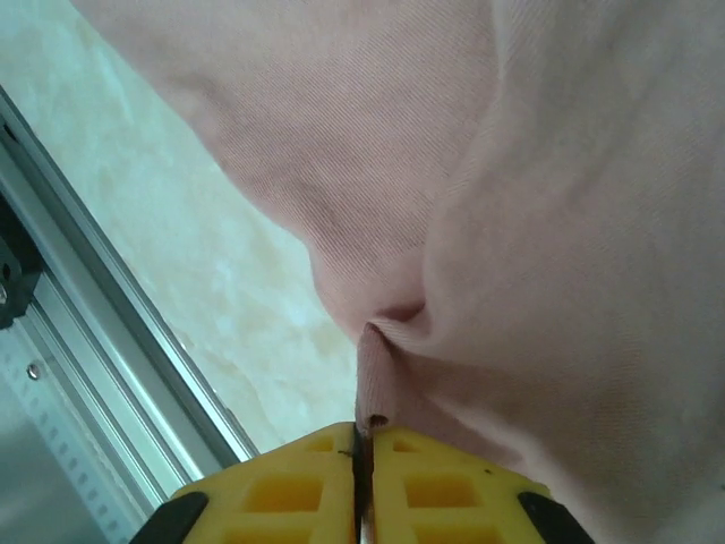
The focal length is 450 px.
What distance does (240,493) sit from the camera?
6.4 cm

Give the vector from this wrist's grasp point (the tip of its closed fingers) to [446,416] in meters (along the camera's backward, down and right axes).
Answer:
(-0.024, 0.002, 0.022)

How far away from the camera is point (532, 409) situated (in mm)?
110

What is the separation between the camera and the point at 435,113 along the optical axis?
0.10 meters

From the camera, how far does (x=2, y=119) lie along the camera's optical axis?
0.703 feet

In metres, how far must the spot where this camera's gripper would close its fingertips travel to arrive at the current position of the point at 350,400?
0.05

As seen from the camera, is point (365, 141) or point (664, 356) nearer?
point (664, 356)

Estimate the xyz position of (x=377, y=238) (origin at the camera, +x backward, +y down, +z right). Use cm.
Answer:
(-12.0, -1.0, 0.4)

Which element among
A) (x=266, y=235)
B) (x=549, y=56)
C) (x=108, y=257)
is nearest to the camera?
(x=549, y=56)

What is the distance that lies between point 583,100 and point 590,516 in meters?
0.10

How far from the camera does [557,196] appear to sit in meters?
0.10

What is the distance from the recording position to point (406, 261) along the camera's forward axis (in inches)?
4.61

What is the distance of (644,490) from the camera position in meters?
0.10

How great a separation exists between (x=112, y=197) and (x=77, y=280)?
62mm

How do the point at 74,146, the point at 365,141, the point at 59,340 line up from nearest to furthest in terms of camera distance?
1. the point at 365,141
2. the point at 74,146
3. the point at 59,340

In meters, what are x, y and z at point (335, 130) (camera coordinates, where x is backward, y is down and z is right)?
(-0.119, -0.039, -0.007)

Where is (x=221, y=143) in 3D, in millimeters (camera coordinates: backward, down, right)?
(-141, -42, -45)

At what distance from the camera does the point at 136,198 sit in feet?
0.56

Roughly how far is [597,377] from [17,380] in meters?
0.32

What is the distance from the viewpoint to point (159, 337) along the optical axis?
20.4 cm

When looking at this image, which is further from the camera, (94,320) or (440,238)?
(94,320)

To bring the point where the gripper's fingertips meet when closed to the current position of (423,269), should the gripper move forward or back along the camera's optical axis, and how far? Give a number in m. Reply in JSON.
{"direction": "forward", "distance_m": 0.020}

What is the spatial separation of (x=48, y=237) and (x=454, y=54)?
0.21 metres

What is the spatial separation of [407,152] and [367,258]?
30 mm

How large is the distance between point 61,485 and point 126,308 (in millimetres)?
166

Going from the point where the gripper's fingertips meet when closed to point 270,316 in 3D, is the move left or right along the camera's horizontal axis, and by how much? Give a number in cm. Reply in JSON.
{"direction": "left", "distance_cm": 3.2}
